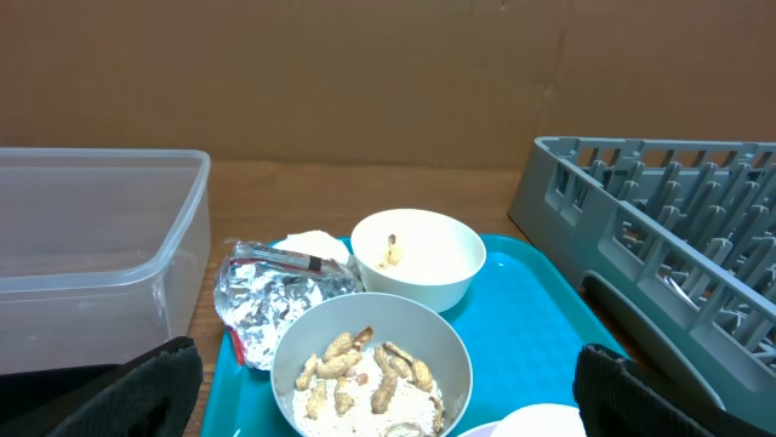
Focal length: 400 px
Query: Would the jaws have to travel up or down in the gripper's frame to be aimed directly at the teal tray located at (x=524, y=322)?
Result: down
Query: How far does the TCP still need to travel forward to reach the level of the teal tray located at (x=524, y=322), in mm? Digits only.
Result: 199
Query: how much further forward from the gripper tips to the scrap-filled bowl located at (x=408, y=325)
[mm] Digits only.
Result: 151
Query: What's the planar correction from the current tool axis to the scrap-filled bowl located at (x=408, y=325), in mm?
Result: right: 14, down: 122
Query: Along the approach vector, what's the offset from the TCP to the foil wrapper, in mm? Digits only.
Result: 169
